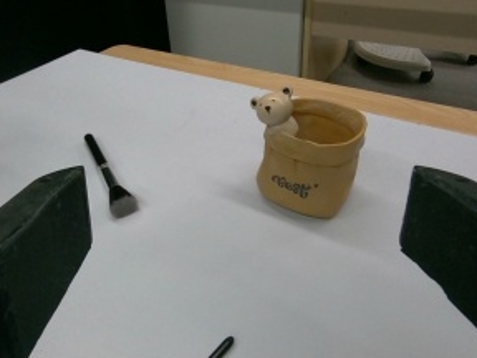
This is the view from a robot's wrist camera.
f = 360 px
gripper opening for the tan cup = 7.1 cm
closer to viewer the tan cup vs the makeup brush = the tan cup
